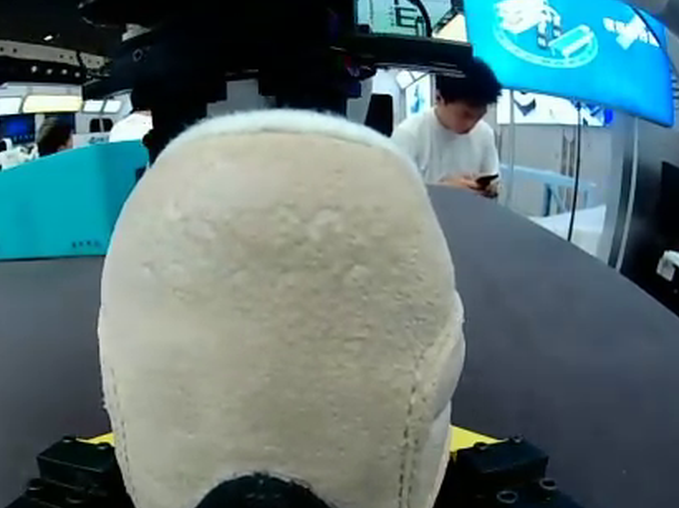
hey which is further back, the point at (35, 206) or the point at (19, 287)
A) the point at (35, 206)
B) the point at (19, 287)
A)
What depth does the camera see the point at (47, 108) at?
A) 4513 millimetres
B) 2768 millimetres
A)
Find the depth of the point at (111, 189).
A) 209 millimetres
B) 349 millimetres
B)
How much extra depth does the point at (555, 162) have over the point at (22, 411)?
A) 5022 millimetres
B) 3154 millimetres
B)
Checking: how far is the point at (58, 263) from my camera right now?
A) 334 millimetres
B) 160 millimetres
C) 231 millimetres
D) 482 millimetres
A)
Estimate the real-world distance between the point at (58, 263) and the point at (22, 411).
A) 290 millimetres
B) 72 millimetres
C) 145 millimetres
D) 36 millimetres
A)
